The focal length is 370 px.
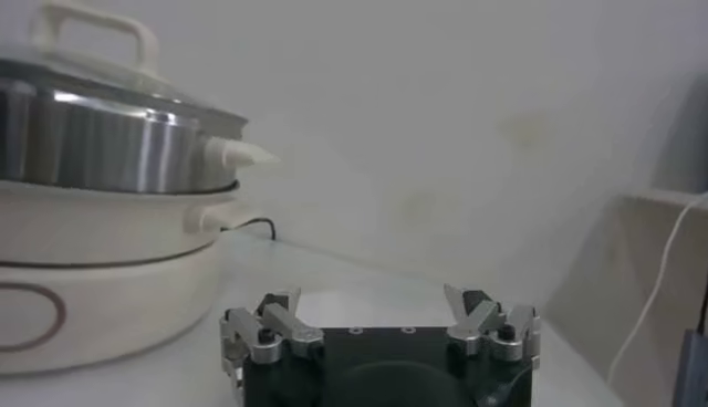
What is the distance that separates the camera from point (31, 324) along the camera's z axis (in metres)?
0.242

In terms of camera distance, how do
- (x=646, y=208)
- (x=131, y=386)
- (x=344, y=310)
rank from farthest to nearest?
(x=646, y=208)
(x=344, y=310)
(x=131, y=386)

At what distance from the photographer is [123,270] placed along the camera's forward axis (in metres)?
0.272

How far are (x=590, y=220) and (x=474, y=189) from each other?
0.238 meters

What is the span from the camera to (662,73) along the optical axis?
0.678 m

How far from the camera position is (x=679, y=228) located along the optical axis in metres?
0.563

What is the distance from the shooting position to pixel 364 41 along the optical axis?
27.57 inches

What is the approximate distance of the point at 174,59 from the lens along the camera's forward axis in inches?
28.59

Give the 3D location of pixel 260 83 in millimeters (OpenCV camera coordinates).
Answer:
(-192, -253, 724)

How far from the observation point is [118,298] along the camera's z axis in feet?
0.889

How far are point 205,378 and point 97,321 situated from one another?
92mm

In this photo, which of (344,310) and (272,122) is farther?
(272,122)

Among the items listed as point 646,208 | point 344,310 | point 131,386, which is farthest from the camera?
point 646,208

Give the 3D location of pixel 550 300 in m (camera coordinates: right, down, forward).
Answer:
(0.394, 0.183, 0.737)

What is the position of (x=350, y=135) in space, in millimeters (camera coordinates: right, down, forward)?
(-13, -149, 726)

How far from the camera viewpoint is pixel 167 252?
300mm

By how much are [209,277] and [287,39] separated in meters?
0.529

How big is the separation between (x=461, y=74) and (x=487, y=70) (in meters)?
0.049

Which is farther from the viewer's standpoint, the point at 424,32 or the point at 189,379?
the point at 424,32

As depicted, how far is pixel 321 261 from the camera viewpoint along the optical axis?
0.678m

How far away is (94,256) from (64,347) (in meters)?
0.069

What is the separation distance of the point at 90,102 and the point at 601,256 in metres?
0.838

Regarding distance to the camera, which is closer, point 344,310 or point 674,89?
point 344,310
